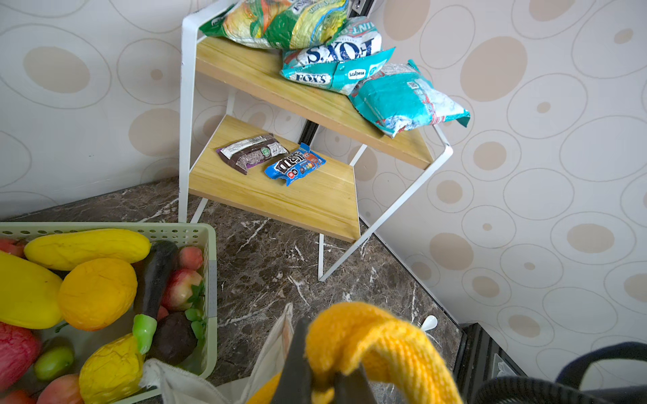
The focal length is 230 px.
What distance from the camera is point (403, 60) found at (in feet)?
1.744

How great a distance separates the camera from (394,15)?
51.7cm

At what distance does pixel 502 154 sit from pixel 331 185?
364 mm

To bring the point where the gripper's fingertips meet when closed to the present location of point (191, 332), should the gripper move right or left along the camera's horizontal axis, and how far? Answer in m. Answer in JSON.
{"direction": "left", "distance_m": 0.169}

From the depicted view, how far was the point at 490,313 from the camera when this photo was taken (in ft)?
1.941

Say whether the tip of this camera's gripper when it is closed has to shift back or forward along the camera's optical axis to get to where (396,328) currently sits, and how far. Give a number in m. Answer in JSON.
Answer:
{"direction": "back", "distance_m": 0.019}

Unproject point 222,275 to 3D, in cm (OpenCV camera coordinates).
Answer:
(-18.3, 12.8, 42.5)

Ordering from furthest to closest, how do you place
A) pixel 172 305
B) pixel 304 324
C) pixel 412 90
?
pixel 172 305
pixel 412 90
pixel 304 324

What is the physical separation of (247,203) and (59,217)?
32.4cm

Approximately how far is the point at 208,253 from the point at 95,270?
13.0 cm

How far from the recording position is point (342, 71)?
0.797 feet

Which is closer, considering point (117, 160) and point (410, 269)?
point (117, 160)

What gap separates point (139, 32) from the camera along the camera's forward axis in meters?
0.322

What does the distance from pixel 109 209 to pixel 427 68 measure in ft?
2.292

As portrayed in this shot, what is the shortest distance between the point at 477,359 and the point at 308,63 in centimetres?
70.1

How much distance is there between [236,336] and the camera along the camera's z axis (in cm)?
37.7

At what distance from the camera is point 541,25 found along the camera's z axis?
0.383m

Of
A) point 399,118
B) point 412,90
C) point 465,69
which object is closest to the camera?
point 399,118

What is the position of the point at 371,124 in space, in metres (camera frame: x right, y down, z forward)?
(0.063, -0.089, 0.277)

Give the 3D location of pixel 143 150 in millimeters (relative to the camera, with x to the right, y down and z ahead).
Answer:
(-348, -95, 445)

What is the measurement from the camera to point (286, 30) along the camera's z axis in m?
0.222

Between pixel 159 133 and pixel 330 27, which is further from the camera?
pixel 159 133

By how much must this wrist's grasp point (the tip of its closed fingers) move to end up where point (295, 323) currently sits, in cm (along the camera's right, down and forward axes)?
(-4.6, 16.2, 33.2)

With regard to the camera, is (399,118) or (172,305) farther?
(172,305)

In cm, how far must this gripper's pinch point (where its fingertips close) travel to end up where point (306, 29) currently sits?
24.1

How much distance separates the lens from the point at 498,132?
18.25 inches

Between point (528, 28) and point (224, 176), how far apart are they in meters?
0.569
